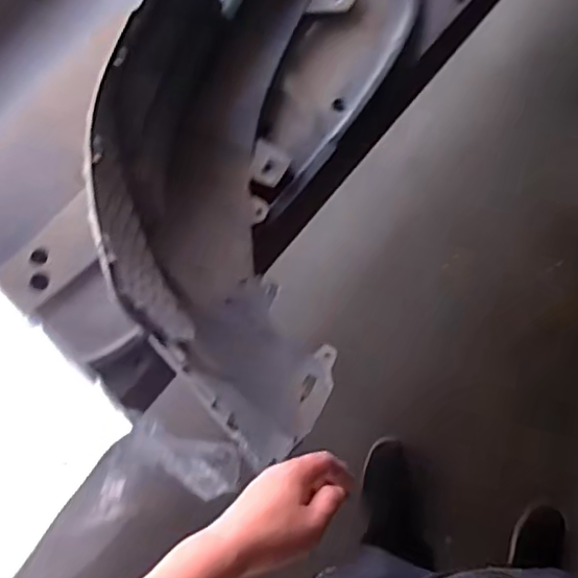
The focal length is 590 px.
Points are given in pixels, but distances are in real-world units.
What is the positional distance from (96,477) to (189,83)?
56.9 cm

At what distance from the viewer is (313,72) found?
3.112ft

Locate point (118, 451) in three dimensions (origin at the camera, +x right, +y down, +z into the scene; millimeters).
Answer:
(-172, 165, 680)

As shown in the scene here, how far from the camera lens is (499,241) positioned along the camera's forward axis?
4.717 feet

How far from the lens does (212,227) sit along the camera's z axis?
35.13 inches

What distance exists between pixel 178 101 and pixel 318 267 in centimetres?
63.6

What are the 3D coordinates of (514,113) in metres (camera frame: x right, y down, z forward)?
(0.581, -0.457, 1.416)

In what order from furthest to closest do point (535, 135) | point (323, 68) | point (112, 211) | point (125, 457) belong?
point (535, 135)
point (323, 68)
point (112, 211)
point (125, 457)

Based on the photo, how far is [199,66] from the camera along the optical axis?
0.94 m

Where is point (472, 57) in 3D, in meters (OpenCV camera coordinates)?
(0.474, -0.606, 1.434)

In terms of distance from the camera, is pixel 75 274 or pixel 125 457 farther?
pixel 75 274

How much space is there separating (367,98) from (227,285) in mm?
371

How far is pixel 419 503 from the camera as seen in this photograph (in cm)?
123.9

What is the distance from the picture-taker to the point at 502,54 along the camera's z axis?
4.677ft

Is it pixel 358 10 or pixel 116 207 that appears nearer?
pixel 116 207

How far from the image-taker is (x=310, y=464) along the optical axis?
1.902 feet

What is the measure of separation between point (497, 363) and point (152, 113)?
100.7 centimetres

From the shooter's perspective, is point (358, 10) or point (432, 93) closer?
point (358, 10)

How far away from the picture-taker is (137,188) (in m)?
0.87

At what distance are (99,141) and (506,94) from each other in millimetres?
1048

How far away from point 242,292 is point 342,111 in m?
0.33

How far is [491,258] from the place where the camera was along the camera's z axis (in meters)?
1.44

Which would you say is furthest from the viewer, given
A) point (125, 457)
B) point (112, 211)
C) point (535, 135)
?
point (535, 135)
